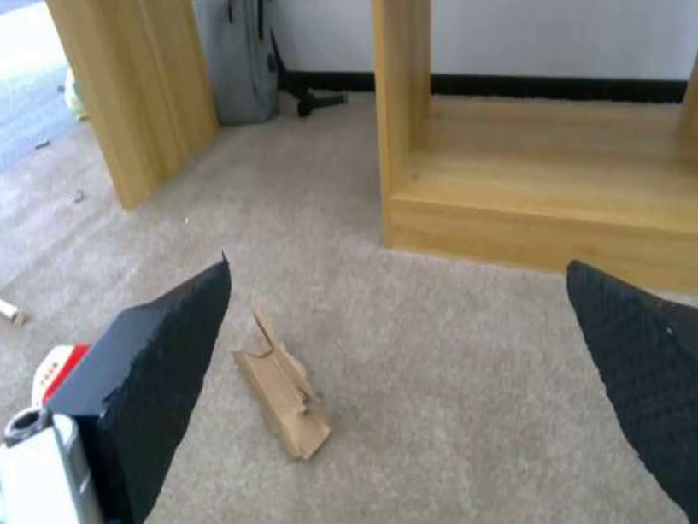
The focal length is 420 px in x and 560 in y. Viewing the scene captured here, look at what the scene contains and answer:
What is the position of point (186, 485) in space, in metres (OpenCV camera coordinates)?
(-0.208, 0.215, 0.534)

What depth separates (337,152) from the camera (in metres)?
1.095

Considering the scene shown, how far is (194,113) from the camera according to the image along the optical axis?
3.962ft

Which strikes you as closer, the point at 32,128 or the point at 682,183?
the point at 682,183

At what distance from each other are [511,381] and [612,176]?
1.195 ft

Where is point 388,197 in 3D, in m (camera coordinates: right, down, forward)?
(0.072, -0.087, 0.753)

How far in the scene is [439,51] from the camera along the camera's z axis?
1.219 meters

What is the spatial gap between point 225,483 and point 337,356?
8.13 inches

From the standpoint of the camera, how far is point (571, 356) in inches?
22.92

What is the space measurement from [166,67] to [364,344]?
818mm

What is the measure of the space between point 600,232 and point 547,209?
83mm

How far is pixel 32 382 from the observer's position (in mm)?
688

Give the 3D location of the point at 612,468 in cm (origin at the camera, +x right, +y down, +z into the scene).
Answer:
(31.5, 18.4, 47.1)

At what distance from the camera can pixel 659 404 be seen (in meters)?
0.085

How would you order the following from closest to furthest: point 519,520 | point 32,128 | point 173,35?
point 519,520 < point 173,35 < point 32,128

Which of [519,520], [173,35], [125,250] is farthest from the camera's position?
[173,35]

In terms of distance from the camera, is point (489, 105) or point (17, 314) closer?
point (17, 314)

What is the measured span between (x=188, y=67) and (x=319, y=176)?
46.9 cm

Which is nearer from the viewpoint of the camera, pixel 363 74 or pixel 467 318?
pixel 467 318

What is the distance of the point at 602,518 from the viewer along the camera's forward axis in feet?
1.435

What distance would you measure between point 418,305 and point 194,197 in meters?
0.627

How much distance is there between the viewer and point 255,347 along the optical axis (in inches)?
26.53

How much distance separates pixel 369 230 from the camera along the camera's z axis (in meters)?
0.851
